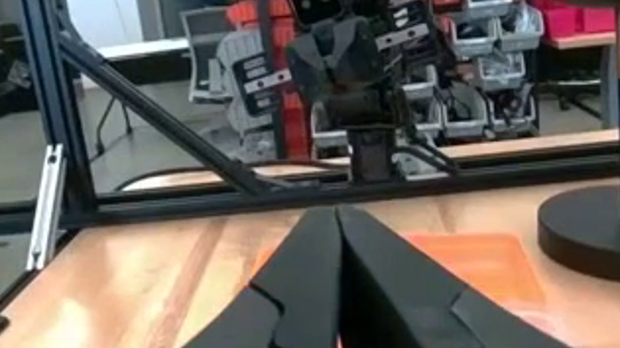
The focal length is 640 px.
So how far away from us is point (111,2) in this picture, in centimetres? 498.3 centimetres
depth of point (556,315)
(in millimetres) 493 millimetres
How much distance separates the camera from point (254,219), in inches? 30.1 inches
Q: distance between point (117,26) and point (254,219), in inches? 185.1 inches
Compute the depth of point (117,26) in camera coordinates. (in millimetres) 5033 millimetres
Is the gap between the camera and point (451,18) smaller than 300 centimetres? Yes
